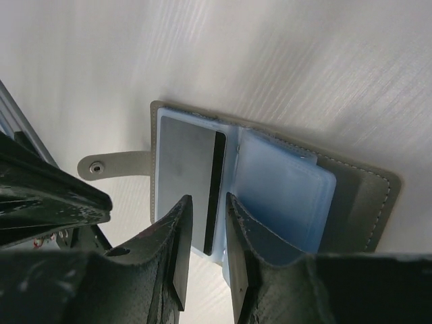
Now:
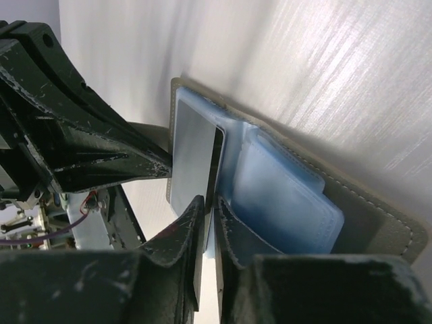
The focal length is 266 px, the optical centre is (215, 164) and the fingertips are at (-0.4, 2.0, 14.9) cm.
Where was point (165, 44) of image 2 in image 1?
[134, 74]
